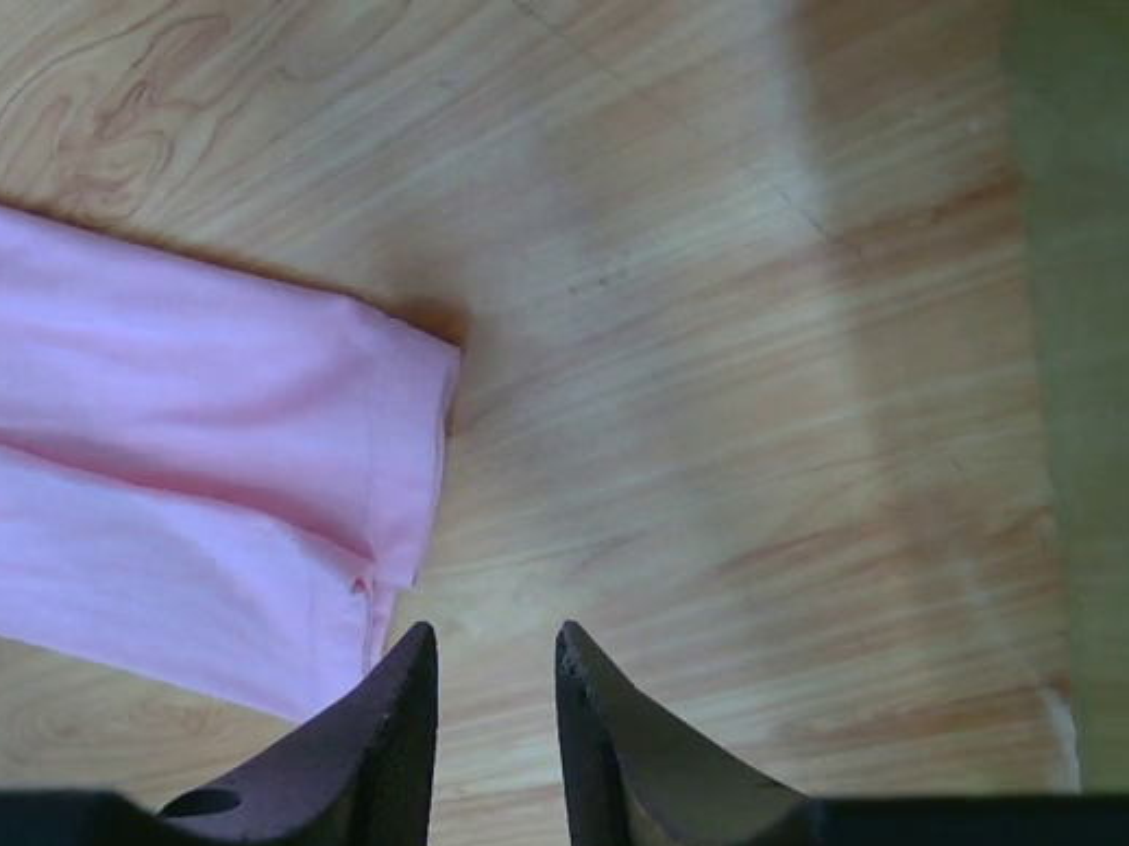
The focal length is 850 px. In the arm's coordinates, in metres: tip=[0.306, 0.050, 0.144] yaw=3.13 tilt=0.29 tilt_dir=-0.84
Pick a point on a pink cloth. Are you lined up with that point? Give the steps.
Pink cloth: at (127, 456)
Spot straight below the gripper: (584, 335)
Offset right in the image ≈ -0.161 m
Offset up in the image ≈ -0.059 m
Image right, in the arm's axes = (cos(yaw), sin(yaw)) = (cos(3.13), sin(3.13)) = (-1.000, 0.012)
Image up, in the arm's axes = (-sin(yaw), cos(yaw)) = (-0.012, -1.000)
Move = offset right * image right + offset up * image up = -0.161 * (-1.000, 0.012) + (-0.059) * (-0.012, -1.000) = (0.162, 0.057) m
Target = tip + move = (0.306, 0.050) + (0.162, 0.057) = (0.468, 0.107) m
Length of the move = sqrt(0.162^2 + 0.057^2) = 0.172 m
Lined up (within 0.02 m)? 0.172 >= 0.02, so no
